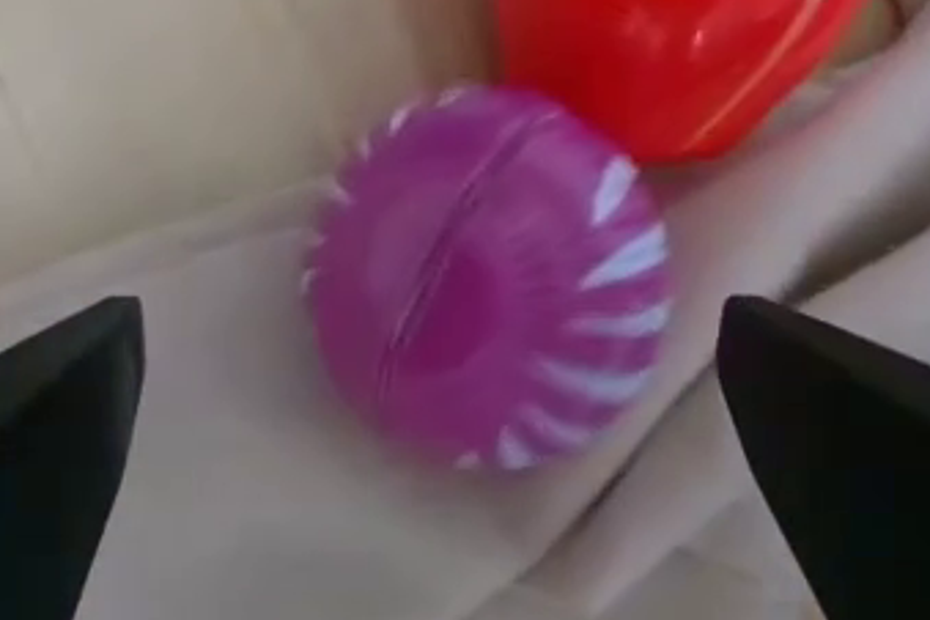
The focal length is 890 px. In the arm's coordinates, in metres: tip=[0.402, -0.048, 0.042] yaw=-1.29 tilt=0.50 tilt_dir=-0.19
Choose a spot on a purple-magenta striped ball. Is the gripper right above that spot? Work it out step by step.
Purple-magenta striped ball: at (486, 286)
Where the gripper would land: (420, 323)
Gap right in the image ≈ 0.008 m
Gap up in the image ≈ 0.006 m
Image right, in the arm's axes = (cos(yaw), sin(yaw)) = (cos(-1.29), sin(-1.29)) = (0.277, -0.961)
Image up, in the arm's axes = (-sin(yaw), cos(yaw)) = (0.961, 0.277)
Move = gap right · image right + gap up · image up = 0.008 · (0.277, -0.961) + 0.006 · (0.961, 0.277) = (0.008, -0.006) m
New position = tip + move = (0.402, -0.048) + (0.008, -0.006) = (0.410, -0.054) m
Length of the move = √(0.008² + (-0.006)²) = 0.010 m
Lined up (within 0.02 m)? 0.010 < 0.02, so yes
